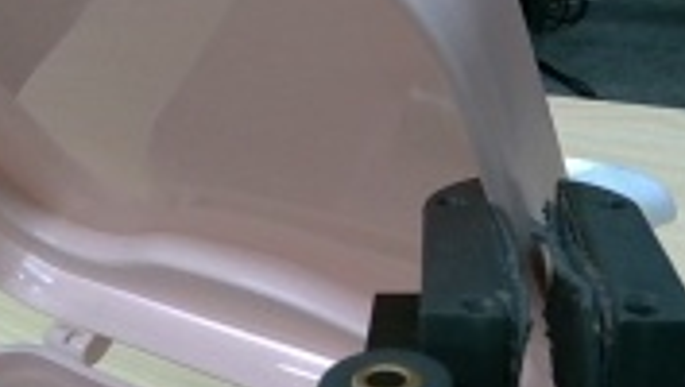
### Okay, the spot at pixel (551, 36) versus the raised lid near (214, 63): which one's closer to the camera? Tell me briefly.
That's the raised lid near (214, 63).

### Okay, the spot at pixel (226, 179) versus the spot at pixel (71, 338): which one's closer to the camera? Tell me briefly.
That's the spot at pixel (226, 179).

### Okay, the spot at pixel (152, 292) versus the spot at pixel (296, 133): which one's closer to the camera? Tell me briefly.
That's the spot at pixel (296, 133).

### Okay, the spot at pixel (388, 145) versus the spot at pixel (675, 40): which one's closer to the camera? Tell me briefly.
That's the spot at pixel (388, 145).

